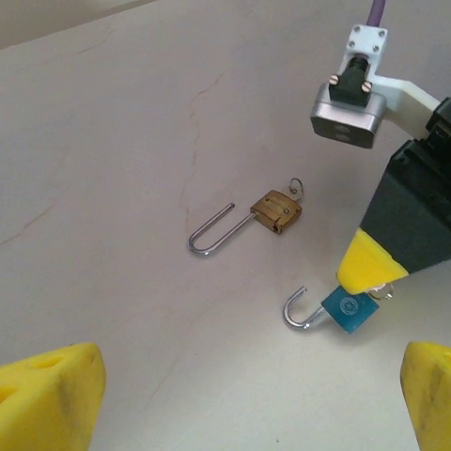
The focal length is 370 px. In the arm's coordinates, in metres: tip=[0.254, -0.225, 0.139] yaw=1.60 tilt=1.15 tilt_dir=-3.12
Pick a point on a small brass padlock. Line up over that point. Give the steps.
Small brass padlock: pixel (276, 210)
Where the gripper would land: (249, 448)
Offset right in the image ≈ 0.021 m
Offset up in the image ≈ 0.147 m
Image right, in the arm's axes = (cos(yaw), sin(yaw)) = (cos(1.60), sin(1.60)) = (-0.029, 1.000)
Image up, in the arm's axes = (-sin(yaw), cos(yaw)) = (-1.000, -0.029)
Move = offset right × image right + offset up × image up = 0.021 × (-0.029, 1.000) + 0.147 × (-1.000, -0.029) = (-0.148, 0.017) m
Goal = tip + move = (0.254, -0.225) + (-0.148, 0.017) = (0.106, -0.208) m
Length of the move = √((-0.148)² + 0.017²) = 0.149 m
Already lined up (within 0.02 m)? 0.149 ≥ 0.02, so no
